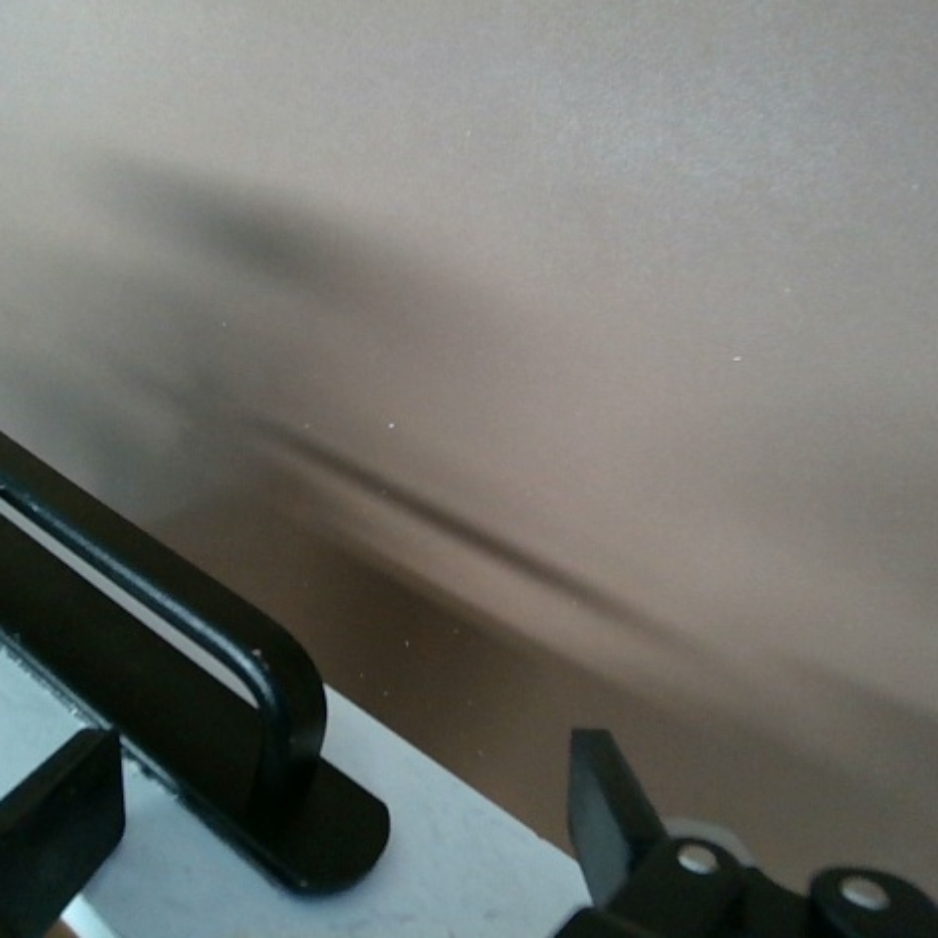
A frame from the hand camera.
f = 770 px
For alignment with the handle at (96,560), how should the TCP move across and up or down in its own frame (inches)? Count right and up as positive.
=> (-2.1, 1.5)
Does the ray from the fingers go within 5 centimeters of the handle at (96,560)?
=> No.
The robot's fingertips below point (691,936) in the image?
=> No.
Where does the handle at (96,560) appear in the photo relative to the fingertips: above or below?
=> Above.
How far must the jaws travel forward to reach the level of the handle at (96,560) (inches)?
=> 0.2
